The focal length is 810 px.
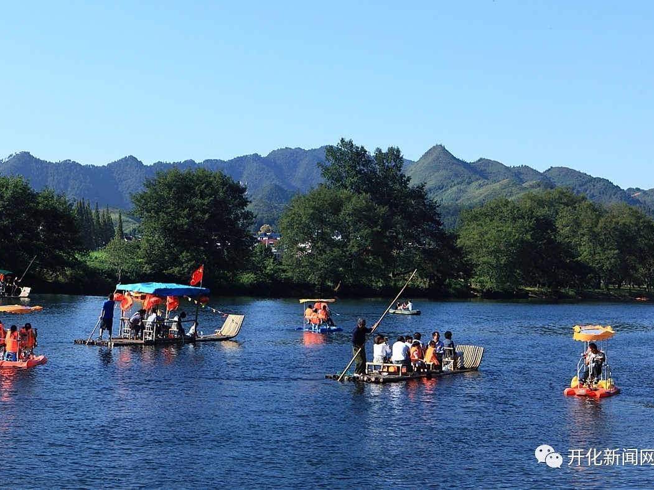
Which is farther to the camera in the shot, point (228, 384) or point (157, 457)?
point (228, 384)

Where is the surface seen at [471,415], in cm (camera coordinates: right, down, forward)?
(558, 658, 3138)

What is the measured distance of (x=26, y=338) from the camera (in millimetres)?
39848

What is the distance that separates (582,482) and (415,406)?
10467 mm

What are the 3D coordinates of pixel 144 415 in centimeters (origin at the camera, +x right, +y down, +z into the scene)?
(-669, 625, 2969)

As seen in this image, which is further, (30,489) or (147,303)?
(147,303)

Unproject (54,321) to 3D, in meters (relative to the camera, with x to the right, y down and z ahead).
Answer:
(-21.63, 6.10, 64.08)

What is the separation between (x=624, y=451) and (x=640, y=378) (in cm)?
1931

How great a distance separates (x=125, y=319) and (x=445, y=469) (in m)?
31.8

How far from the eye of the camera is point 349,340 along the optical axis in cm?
6041

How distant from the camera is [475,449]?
26209mm

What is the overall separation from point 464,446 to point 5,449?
14.3 metres

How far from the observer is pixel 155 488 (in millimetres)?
21021

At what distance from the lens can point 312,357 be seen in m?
48.1

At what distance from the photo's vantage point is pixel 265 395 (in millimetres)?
34585

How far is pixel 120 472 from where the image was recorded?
22.2 metres

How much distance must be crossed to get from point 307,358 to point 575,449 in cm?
2328

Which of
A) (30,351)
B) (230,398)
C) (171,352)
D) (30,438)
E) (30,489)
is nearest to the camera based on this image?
(30,489)

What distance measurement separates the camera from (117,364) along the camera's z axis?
1643 inches

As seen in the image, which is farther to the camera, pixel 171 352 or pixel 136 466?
pixel 171 352

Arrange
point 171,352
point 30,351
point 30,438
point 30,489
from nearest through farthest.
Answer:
point 30,489
point 30,438
point 30,351
point 171,352

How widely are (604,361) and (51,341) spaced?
33010 millimetres

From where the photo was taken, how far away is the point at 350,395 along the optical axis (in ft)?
114
